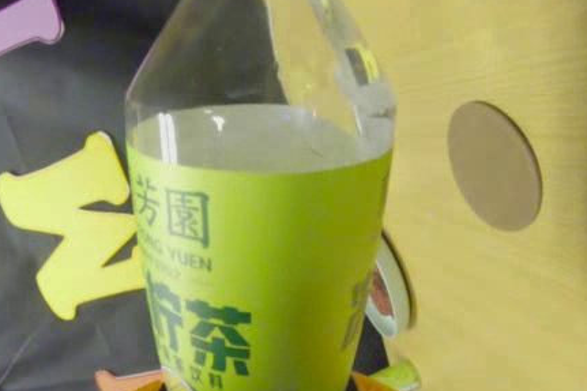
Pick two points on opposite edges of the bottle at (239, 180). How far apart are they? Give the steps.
Actual size ≈ 5.3 cm
Opposite edges: (131, 180), (388, 180)
Size in the image = 388 - 131 = 257 px
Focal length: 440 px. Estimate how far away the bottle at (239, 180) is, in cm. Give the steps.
Distance from the camera = focal length · actual size / size in the image = 440 · 5.3 / 257 = 9.1 cm
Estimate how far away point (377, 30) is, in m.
0.415
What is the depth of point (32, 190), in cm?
77.1
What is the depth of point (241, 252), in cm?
8.3
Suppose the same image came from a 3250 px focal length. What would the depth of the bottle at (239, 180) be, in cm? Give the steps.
Distance from the camera = focal length · actual size / size in the image = 3250 · 5.3 / 257 = 67.0 cm
